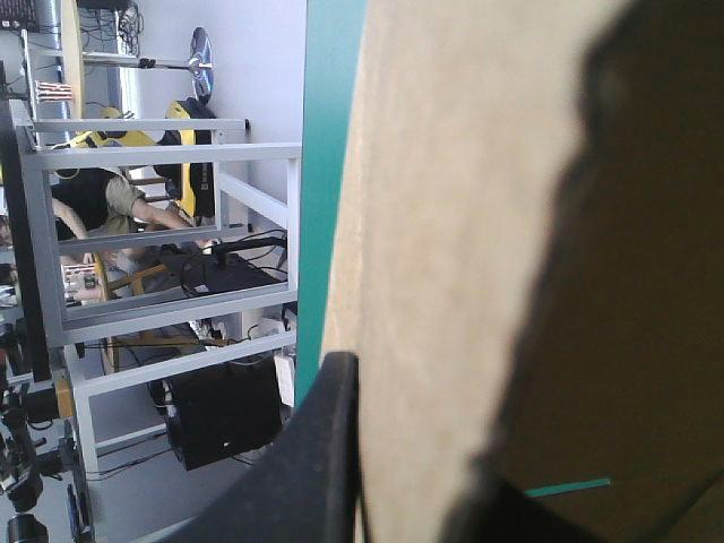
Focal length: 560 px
In the depth comparison of the spot at pixel [285, 346] and the spot at pixel [381, 467], the closer one is the spot at pixel [381, 467].
The distance between the lens and the spot at pixel [190, 180] is 256 centimetres.
The spot at pixel [174, 431] is at a depth of 189 centimetres.
